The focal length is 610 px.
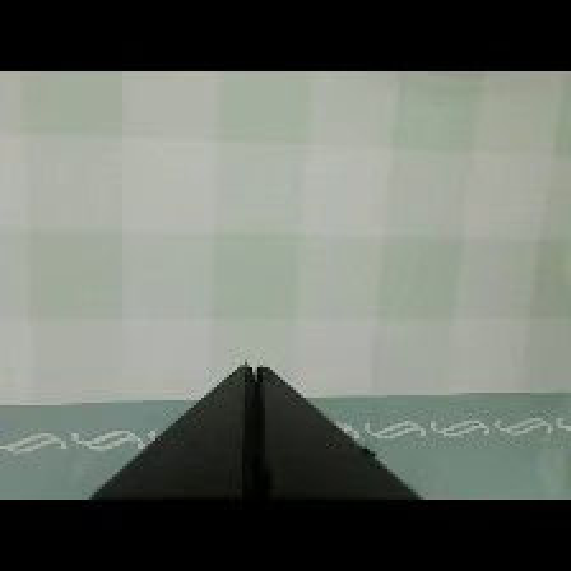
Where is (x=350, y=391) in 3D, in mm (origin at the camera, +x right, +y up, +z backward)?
(41, -46, -296)

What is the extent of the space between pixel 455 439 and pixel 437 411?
0.019m

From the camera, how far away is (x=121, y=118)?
0.257 metres

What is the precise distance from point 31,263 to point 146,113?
0.081 meters

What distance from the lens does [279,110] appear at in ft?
0.871

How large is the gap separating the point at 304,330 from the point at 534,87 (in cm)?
15.3

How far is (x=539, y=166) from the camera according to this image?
28.8cm

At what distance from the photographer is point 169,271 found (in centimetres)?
27.2

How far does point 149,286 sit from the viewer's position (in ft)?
0.894

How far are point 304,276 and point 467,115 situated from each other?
0.341 ft

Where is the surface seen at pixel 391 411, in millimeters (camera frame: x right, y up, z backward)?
(62, -57, -301)

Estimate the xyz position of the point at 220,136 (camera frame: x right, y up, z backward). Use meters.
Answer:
(-0.020, 0.069, -0.264)

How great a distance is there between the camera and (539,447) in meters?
0.317

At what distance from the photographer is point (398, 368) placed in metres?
0.297

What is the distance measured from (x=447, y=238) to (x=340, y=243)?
5.2 centimetres

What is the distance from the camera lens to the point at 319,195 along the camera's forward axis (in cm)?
27.5

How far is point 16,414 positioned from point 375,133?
204 mm

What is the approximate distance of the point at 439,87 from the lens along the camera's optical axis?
0.274 m
